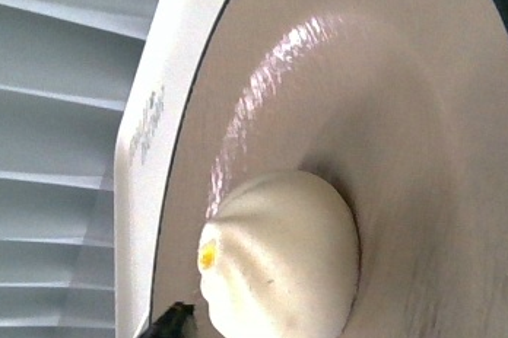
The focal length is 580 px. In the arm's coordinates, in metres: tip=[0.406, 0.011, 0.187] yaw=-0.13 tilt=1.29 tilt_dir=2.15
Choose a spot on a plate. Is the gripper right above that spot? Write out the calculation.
Plate: at (372, 63)
Going straight down, the gripper lands at: (473, 326)
Gap right in the picture: about -0.034 m
Gap up in the picture: about 0.074 m
Picture right, in the arm's axes = (cos(yaw), sin(yaw)) = (cos(-0.13), sin(-0.13)) = (0.992, -0.130)
Picture up, in the arm's axes = (-sin(yaw), cos(yaw)) = (0.130, 0.992)
Move = gap right * picture right + gap up * picture up = -0.034 * (0.992, -0.130) + 0.074 * (0.130, 0.992) = (-0.024, 0.078) m
Target = tip + move = (0.406, 0.011) + (-0.024, 0.078) = (0.382, 0.089) m
Distance to move = sqrt((-0.024)^2 + 0.078^2) = 0.082 m
Lined up (within 0.02 m)? 0.082 >= 0.02, so no
